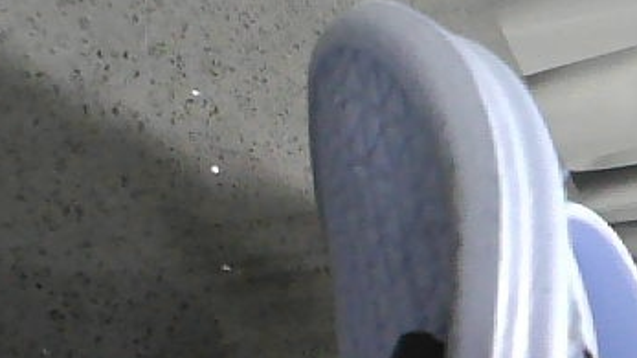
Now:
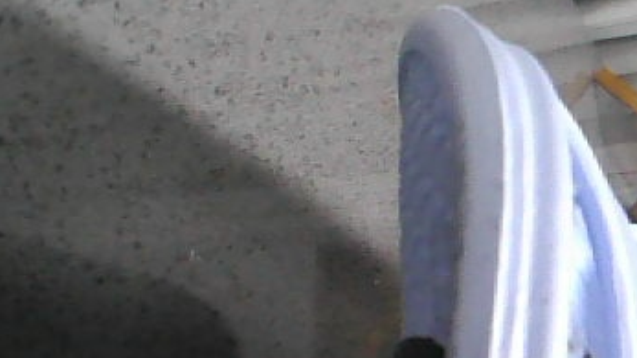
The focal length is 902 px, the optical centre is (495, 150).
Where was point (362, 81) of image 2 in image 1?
hidden
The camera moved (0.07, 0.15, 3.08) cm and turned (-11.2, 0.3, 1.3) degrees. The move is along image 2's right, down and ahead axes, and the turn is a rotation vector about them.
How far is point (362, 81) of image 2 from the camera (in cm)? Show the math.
Same point in image 1: hidden, so can't triangulate
Estimated depth ≈ 39.7 cm
